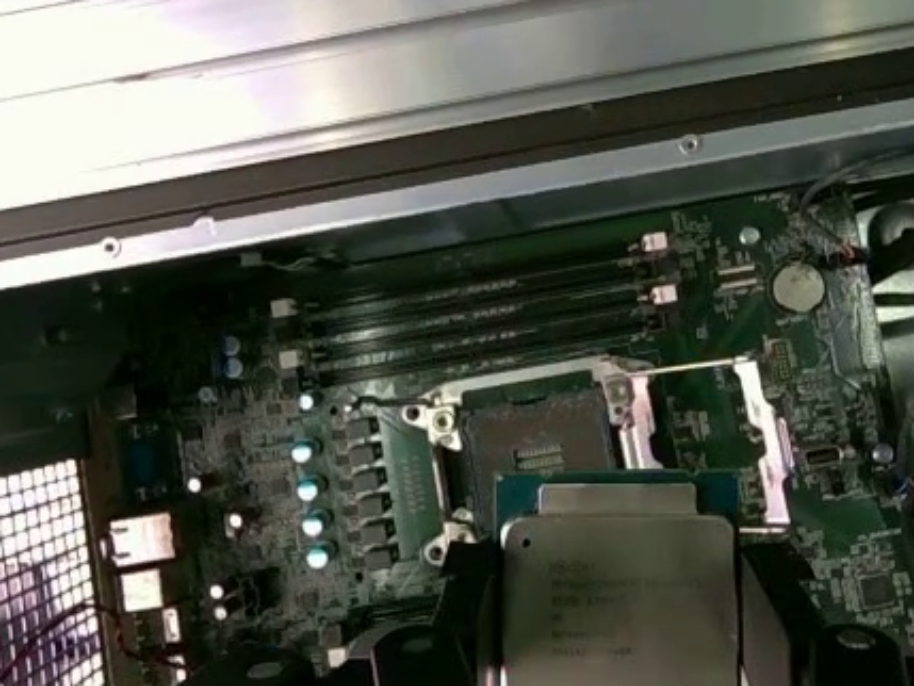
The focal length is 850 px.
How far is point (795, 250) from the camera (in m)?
0.342
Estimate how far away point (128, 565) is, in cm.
30.8
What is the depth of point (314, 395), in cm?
33.6
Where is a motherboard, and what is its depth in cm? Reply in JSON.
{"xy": [335, 407], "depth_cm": 33.8}
